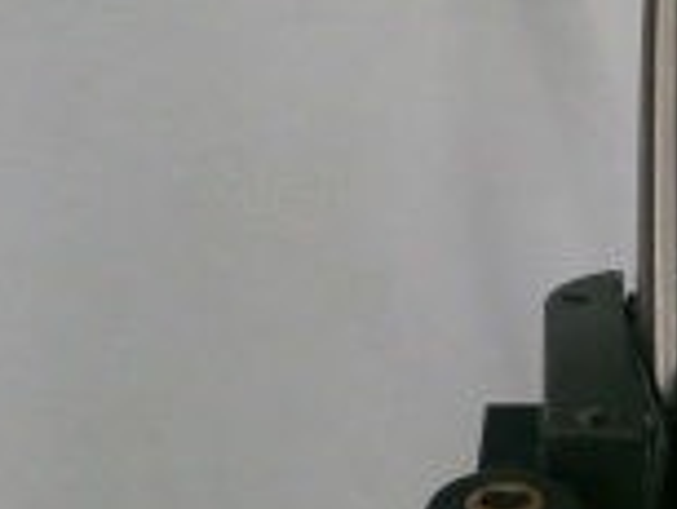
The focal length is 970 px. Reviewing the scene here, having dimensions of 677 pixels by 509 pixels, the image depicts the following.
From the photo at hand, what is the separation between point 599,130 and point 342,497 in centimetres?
6.5

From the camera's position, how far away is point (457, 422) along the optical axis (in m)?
0.133

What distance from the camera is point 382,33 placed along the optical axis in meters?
0.157

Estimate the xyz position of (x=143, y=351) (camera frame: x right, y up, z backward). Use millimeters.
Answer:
(-28, -15, -151)

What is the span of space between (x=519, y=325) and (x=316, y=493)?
37 mm

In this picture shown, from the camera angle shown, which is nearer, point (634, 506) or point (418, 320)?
point (634, 506)

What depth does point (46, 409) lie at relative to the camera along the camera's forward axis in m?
0.153

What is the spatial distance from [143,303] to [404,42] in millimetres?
57

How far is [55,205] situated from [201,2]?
41 millimetres

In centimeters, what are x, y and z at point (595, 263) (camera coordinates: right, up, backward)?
(3.7, -0.1, -13.4)

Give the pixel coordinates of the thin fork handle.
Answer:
(665, 81)

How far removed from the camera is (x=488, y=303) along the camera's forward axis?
0.451ft

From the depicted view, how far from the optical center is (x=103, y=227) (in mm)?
160

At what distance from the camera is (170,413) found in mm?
147

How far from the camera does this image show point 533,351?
13.3cm

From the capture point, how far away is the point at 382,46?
156 mm
